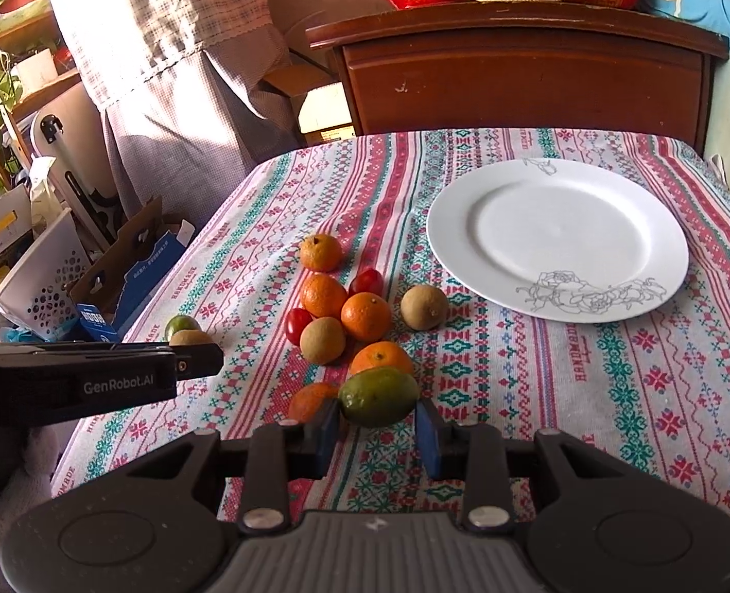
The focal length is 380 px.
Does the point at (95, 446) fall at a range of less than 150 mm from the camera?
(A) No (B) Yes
(A) No
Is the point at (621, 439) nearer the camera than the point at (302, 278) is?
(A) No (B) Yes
(B) Yes
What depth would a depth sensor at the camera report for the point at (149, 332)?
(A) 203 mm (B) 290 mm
(B) 290 mm
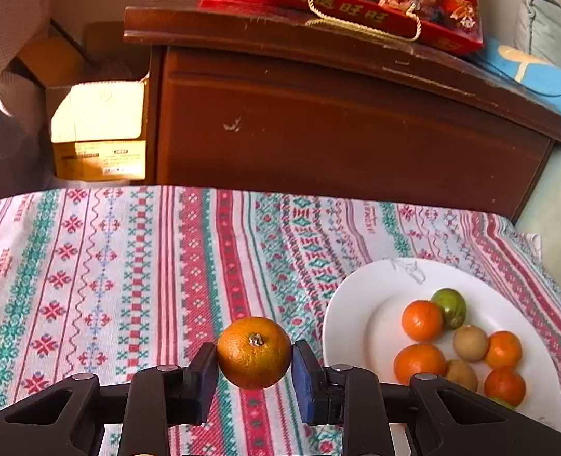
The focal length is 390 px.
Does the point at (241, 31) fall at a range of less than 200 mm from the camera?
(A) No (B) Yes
(A) No
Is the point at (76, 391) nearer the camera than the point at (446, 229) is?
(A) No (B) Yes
(B) Yes
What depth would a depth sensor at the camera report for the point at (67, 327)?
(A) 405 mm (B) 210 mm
(B) 210 mm
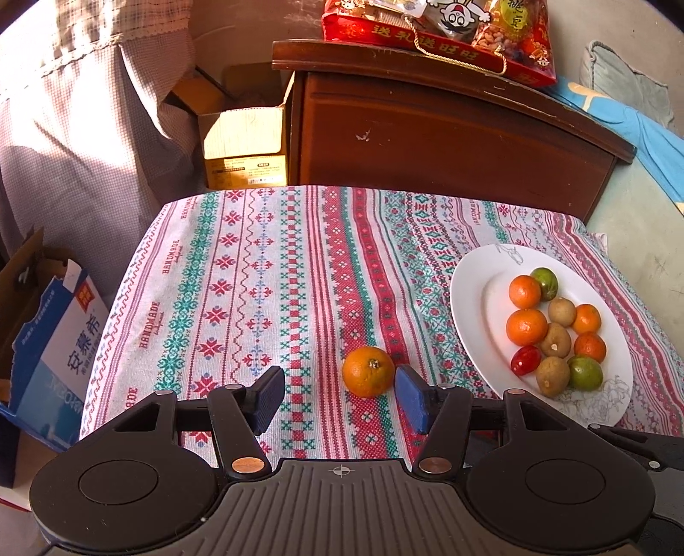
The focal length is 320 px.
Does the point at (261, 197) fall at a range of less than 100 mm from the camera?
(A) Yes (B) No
(B) No
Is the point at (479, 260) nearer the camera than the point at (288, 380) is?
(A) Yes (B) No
(B) No
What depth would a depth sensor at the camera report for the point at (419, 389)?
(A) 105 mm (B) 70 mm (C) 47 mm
(A) 105 mm
